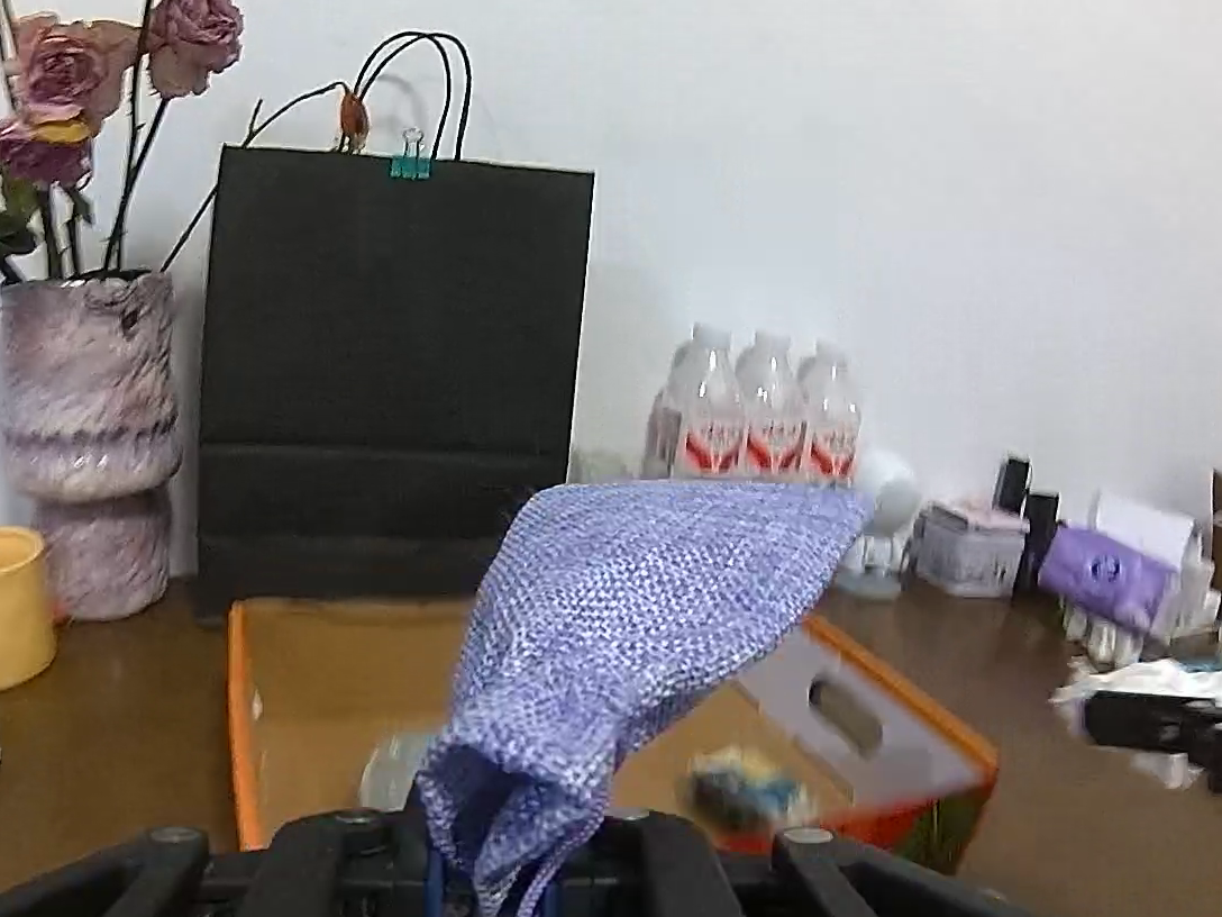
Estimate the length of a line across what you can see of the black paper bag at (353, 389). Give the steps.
Physical size ≈ 25.0 cm
Edges: (201, 380), (574, 402)
Size in pixels = √((574 − 201)² + (402 − 380)²) = 374 px
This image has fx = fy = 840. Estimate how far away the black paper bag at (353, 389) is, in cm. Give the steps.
Distance = focal length × physical size ÷ size in pixels = 840 × 25.0 ÷ 374 = 56.1 cm
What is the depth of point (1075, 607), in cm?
66.5
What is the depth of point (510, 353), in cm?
55.0
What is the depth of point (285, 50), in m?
0.538
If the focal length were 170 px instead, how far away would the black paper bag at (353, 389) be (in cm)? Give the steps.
Distance = focal length × physical size ÷ size in pixels = 170 × 25.0 ÷ 374 = 11.4 cm
